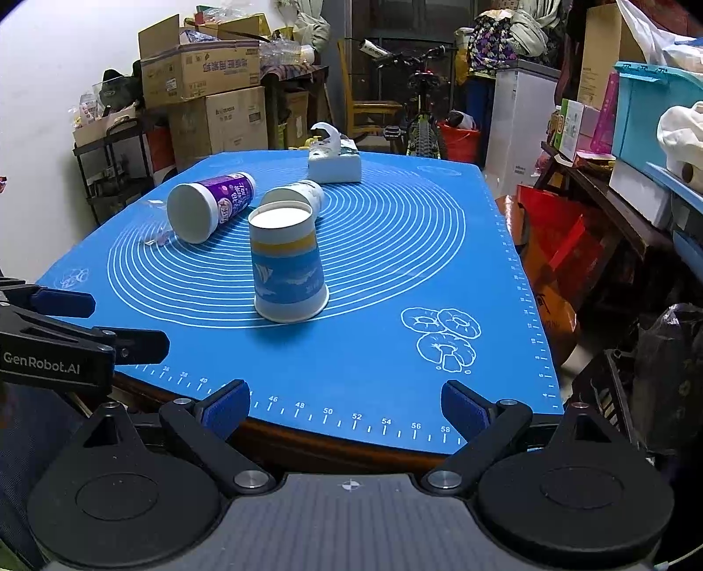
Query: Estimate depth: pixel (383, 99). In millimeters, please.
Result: 2690 millimeters
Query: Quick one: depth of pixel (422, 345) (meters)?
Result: 0.248 meters
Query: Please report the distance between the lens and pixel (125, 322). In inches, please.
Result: 10.5 inches
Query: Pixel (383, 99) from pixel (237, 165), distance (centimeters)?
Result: 273.5 centimeters
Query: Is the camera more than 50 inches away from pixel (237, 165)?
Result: no
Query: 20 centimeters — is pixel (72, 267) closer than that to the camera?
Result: no
